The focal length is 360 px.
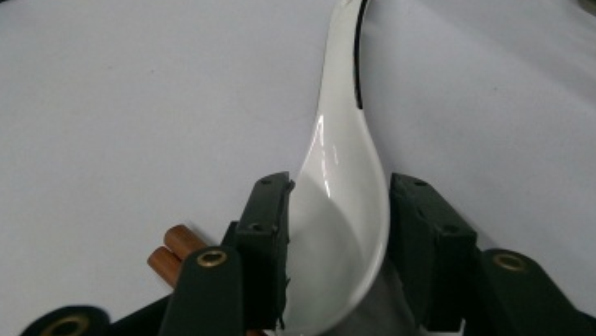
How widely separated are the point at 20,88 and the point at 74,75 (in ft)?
0.091

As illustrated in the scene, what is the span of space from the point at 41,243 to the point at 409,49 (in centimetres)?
15.5

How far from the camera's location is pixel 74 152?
0.145 metres

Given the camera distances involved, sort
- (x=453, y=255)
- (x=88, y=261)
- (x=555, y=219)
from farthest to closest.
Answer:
(x=88, y=261) → (x=555, y=219) → (x=453, y=255)

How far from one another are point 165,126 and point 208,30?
4.9 cm

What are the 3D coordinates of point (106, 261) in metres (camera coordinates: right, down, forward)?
(-0.066, 0.033, 0.123)

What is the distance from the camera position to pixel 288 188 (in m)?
0.091

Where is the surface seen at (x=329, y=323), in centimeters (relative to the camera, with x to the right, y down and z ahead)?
(0.7, 3.7, 8.2)

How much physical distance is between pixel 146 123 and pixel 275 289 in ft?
0.337

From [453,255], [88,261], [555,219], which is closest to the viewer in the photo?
[453,255]

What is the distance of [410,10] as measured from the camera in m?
0.140

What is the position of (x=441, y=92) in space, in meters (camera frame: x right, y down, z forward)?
(0.051, -0.027, 0.124)

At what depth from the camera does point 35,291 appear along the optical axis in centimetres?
12.4

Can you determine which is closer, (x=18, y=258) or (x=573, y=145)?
(x=573, y=145)

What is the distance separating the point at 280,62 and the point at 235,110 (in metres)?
0.026

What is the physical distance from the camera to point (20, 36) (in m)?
0.181

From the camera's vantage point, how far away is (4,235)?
13.6 centimetres

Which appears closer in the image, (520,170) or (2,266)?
(520,170)

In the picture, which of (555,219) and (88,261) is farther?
(88,261)

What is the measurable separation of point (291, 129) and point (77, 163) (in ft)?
0.287

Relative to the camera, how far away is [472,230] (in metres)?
0.066

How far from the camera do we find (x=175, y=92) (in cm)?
14.8

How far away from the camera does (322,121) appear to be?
0.118m
